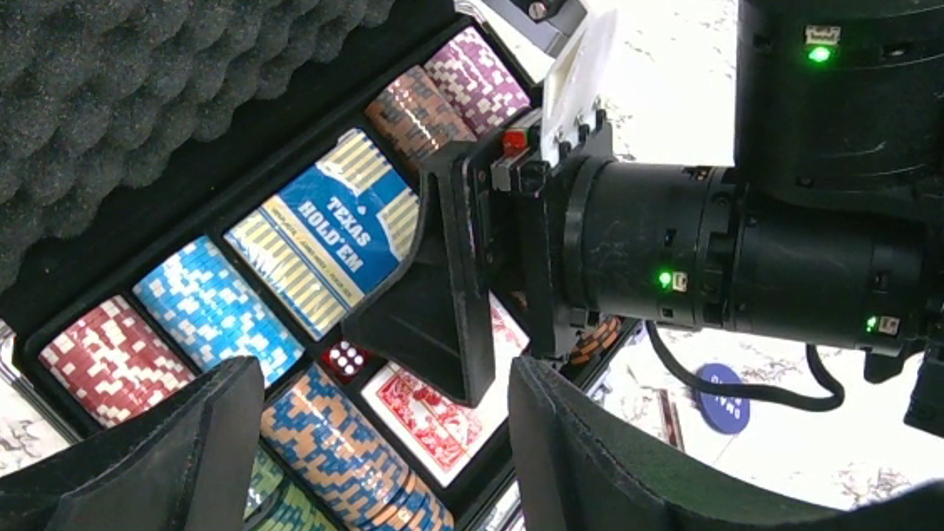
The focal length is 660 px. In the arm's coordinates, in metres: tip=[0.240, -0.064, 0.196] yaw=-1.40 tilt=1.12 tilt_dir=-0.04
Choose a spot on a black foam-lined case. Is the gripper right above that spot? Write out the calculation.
Black foam-lined case: pixel (112, 64)
Where the gripper would land: (264, 398)
Offset right in the image ~ -0.066 m
Offset up in the image ~ 0.101 m
Image right, in the arm's axes = (cos(yaw), sin(yaw)) = (cos(-1.40), sin(-1.40)) = (0.170, -0.985)
Image up, in the arm's axes = (-sin(yaw), cos(yaw)) = (0.985, 0.170)
Move = offset right * image right + offset up * image up = -0.066 * (0.170, -0.985) + 0.101 * (0.985, 0.170) = (0.088, 0.082) m
Target = tip + move = (0.240, -0.064) + (0.088, 0.082) = (0.328, 0.018) m
Distance to move = sqrt(0.088**2 + 0.082**2) = 0.120 m
Lined up (within 0.02 m)? 0.120 >= 0.02, so no
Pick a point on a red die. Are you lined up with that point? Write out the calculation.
Red die: pixel (343, 359)
Where the gripper would land: (264, 398)
Offset right in the image ~ 0.039 m
Offset up in the image ~ 0.020 m
Image right, in the arm's axes = (cos(yaw), sin(yaw)) = (cos(-1.40), sin(-1.40)) = (0.170, -0.985)
Image up, in the arm's axes = (-sin(yaw), cos(yaw)) = (0.985, 0.170)
Move = offset right * image right + offset up * image up = 0.039 * (0.170, -0.985) + 0.020 * (0.985, 0.170) = (0.026, -0.035) m
Target = tip + move = (0.240, -0.064) + (0.026, -0.035) = (0.266, -0.099) m
Distance to move = sqrt(0.026**2 + (-0.035)**2) = 0.044 m
Lined up (within 0.02 m)? 0.044 >= 0.02, so no
